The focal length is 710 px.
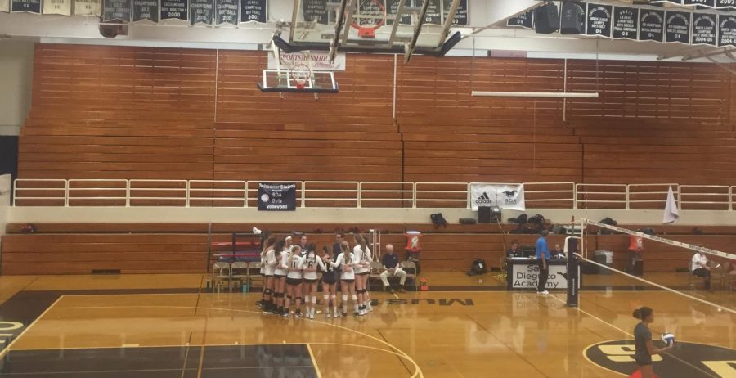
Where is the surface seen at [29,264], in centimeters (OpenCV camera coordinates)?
(-1014, 226, 2119)

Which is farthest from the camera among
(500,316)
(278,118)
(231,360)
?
(278,118)

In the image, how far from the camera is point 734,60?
83.5 ft

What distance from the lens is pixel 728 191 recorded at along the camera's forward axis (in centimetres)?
2577

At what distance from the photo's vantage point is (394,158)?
25.0 m

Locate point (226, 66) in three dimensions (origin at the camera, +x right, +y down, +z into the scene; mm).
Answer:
(-5164, -4476, 25938)

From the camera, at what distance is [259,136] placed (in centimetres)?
2480

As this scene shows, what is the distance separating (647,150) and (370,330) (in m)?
16.5

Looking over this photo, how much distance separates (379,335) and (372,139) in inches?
495

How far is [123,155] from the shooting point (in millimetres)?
24125

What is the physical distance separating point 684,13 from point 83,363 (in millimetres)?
19423

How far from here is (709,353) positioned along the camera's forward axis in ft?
40.8

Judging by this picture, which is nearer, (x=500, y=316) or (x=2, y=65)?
(x=500, y=316)

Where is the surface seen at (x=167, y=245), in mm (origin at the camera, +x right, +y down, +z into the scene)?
(-6190, 1752, 21844)

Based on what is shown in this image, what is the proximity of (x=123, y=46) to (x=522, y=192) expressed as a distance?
49.3 feet

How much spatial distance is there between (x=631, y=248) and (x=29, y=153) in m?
20.0

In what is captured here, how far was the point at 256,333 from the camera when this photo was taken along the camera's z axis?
13.7 metres

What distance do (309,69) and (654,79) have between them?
1461 centimetres

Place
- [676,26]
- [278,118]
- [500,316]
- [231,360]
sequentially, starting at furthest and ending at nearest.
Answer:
1. [278,118]
2. [676,26]
3. [500,316]
4. [231,360]

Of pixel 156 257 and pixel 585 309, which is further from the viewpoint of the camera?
pixel 156 257

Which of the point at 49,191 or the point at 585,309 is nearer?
the point at 585,309

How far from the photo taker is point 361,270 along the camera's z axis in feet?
51.1

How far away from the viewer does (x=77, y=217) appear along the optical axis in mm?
21656
